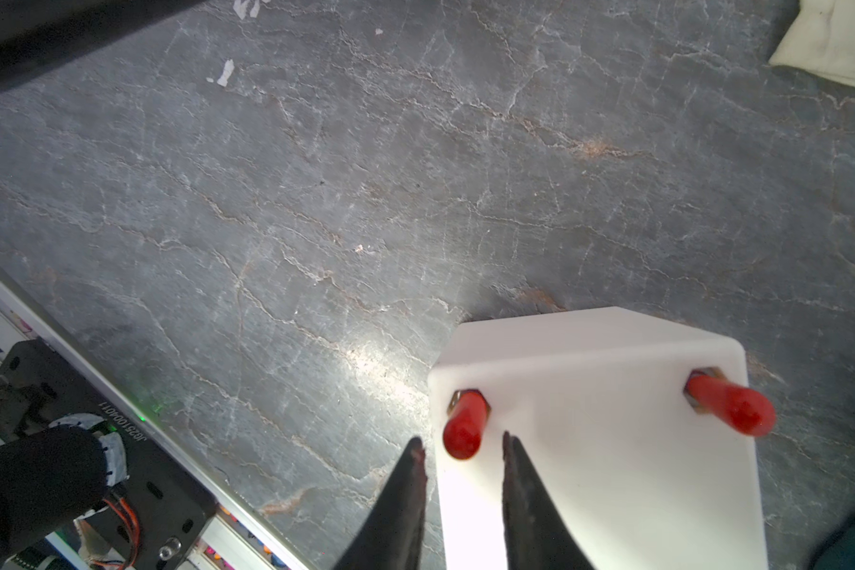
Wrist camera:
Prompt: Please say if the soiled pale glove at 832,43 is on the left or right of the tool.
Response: Right for the soiled pale glove at 832,43.

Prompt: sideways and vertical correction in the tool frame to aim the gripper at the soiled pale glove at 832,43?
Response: It's 21.7 cm right and 11.8 cm up in the gripper's frame.

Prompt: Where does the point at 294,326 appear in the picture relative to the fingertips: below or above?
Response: In the picture, the point at 294,326 is above the fingertips.

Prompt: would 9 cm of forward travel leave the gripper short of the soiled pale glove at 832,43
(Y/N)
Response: Y.

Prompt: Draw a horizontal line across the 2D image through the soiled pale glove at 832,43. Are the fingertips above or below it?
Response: In the 2D image, the fingertips are below the soiled pale glove at 832,43.

